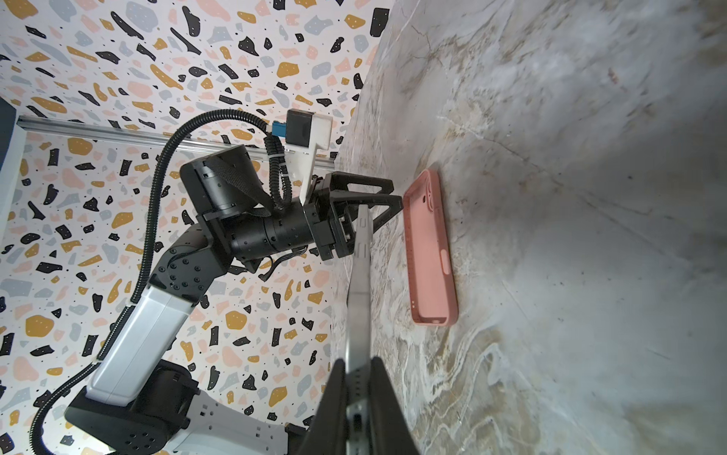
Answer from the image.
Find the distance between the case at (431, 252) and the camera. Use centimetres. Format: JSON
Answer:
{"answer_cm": 27.3}
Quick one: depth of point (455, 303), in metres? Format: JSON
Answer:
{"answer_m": 0.225}
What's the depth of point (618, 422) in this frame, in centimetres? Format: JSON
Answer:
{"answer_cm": 11.5}
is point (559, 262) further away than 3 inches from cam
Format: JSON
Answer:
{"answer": true}
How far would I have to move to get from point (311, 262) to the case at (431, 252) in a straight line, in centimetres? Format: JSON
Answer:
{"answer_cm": 69.5}
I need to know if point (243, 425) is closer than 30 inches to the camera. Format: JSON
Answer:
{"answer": true}
